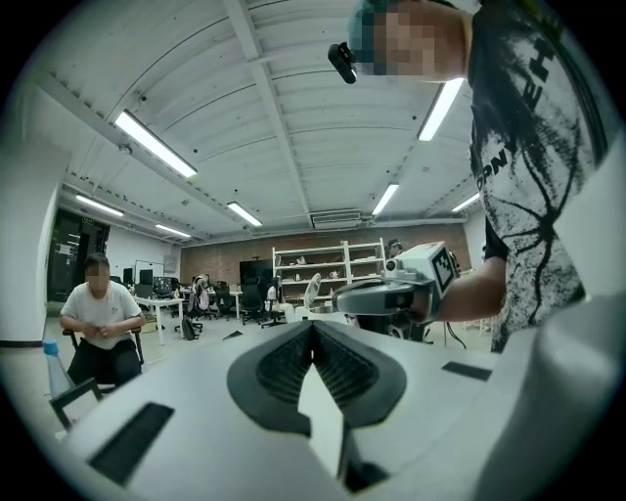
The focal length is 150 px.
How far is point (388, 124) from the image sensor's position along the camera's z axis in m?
1.464

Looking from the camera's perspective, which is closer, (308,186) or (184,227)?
(308,186)

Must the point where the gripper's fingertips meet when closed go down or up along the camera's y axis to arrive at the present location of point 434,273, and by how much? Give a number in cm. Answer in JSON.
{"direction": "up", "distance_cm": 2.0}

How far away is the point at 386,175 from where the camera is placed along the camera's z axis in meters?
2.534

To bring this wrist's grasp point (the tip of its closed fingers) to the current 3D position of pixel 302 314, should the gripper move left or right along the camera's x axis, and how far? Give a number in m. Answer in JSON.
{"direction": "left", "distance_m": 0.043}

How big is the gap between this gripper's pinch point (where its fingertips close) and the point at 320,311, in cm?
48.9

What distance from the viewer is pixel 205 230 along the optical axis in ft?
14.572

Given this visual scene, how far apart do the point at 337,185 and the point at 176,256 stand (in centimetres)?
587.5

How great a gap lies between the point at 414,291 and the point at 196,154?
8.965 feet

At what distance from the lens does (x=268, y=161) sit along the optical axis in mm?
2092

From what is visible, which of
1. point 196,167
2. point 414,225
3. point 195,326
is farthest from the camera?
point 414,225

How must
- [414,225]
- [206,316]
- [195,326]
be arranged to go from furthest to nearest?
[414,225] > [206,316] > [195,326]

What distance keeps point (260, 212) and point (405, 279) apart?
399.2cm

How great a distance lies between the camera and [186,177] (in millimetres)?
2012

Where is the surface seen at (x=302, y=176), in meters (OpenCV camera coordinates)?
(-0.160, -1.310, 2.536)

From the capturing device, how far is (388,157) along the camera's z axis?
2.045m

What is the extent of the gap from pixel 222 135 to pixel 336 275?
3723 millimetres

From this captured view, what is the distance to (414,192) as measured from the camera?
3048 millimetres

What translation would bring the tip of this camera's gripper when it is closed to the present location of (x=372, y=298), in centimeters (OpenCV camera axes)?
(6.4, 0.7, 5.3)

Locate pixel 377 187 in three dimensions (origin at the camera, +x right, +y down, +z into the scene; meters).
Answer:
(1.425, -1.329, 2.930)

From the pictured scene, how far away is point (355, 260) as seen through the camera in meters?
3.865

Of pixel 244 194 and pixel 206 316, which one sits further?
pixel 206 316

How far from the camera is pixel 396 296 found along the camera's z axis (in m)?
0.166

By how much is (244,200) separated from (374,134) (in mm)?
2816

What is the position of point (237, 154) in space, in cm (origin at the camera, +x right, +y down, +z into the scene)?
(-109.4, -139.1, 182.7)

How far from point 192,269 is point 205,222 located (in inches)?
79.45

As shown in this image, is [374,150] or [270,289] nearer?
[374,150]
